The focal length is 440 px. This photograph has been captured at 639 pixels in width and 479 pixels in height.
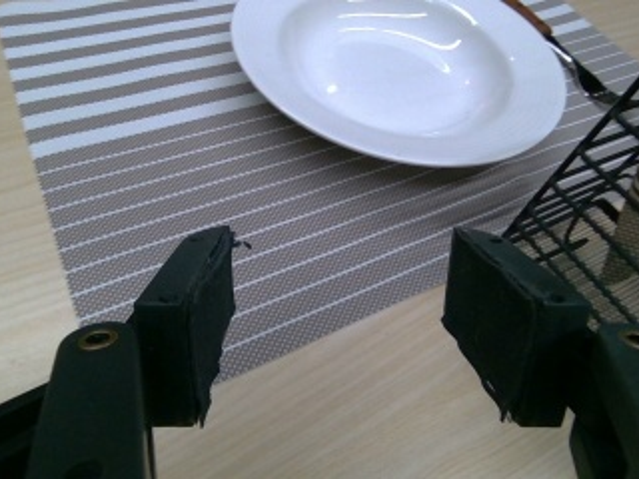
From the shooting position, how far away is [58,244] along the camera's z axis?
20.2cm

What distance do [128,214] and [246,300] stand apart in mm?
77

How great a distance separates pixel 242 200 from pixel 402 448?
141mm

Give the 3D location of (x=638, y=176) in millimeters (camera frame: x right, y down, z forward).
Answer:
(136, -27, 189)

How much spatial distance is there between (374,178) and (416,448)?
5.62 inches

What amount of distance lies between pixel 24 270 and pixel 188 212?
79 mm

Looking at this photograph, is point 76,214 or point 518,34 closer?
point 76,214

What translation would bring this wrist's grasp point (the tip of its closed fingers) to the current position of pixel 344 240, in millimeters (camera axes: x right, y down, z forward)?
(7, -7, 114)

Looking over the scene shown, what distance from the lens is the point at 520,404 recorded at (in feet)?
0.249

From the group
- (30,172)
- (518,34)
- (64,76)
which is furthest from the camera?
(518,34)

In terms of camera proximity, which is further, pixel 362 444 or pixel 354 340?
pixel 354 340

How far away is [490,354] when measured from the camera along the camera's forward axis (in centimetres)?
8.5

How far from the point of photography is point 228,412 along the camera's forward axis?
17.5 cm

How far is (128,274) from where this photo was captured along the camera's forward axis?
0.656 feet

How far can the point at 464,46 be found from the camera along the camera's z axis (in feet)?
1.023

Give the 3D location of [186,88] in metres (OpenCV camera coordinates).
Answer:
(-0.084, -0.096, 0.272)

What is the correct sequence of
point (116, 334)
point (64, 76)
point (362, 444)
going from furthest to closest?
point (64, 76)
point (362, 444)
point (116, 334)

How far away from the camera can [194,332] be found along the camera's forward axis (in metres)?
0.073

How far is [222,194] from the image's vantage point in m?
0.232

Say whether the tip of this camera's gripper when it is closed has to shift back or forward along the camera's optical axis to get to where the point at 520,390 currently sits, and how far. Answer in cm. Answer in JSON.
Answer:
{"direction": "back", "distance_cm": 3.8}

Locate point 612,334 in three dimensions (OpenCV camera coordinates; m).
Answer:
(0.045, 0.015, 0.068)

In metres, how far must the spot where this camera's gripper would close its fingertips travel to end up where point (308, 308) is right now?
0.094

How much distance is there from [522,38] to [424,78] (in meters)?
0.071

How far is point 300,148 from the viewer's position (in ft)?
0.845

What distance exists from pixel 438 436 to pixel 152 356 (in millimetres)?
148

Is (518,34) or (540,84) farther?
(518,34)

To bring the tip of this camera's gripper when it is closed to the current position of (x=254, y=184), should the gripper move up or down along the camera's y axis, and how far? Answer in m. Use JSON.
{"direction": "up", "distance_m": 0.038}
